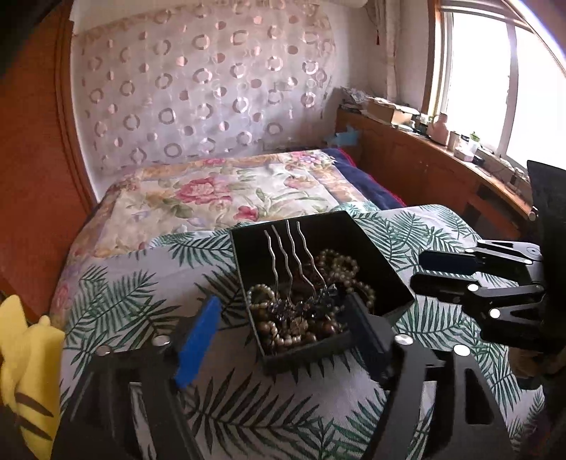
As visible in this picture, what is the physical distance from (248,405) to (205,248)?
0.620ft

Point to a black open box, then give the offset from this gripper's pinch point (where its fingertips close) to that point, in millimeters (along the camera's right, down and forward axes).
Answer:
[354,244], offset (76, -30, 94)

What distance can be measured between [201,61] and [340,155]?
137.4cm

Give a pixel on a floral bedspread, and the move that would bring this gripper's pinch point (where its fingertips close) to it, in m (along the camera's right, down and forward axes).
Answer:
[219, 191], offset (-0.284, -0.255, 0.808)

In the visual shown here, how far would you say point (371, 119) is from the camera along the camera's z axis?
151.5cm

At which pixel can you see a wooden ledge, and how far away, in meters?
(442,152), 1.009 meters

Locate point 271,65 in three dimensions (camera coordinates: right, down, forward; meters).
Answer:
(-0.098, -1.500, 1.428)

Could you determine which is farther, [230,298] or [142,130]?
[142,130]

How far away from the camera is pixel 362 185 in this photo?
3.397 feet

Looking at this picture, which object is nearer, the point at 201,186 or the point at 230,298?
the point at 230,298

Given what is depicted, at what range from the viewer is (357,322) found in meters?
0.091

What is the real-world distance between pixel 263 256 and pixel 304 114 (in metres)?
1.993

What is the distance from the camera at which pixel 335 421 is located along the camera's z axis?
12.5 cm

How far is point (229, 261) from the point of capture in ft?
0.819

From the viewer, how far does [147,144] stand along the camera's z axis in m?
1.512

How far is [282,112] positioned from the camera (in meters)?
1.751

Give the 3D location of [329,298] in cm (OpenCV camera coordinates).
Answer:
(4.1, 5.1, 18.5)

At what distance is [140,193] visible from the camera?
88.4 centimetres

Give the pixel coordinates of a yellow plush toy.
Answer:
[25, 372]

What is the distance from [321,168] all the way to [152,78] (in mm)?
1564

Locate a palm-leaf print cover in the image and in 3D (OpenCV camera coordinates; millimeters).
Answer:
[142,290], at (-162, 58, 208)

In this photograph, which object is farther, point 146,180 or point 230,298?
point 146,180
